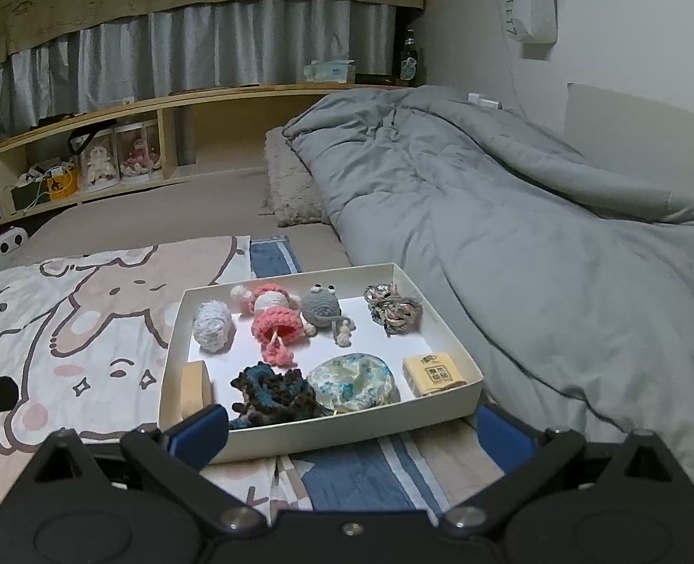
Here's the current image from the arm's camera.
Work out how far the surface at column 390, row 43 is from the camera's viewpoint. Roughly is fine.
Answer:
Approximately 1426 millimetres.
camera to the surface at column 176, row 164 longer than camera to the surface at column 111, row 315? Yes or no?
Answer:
Yes.
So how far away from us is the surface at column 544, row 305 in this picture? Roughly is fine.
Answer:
It's roughly 354 millimetres from the lens.
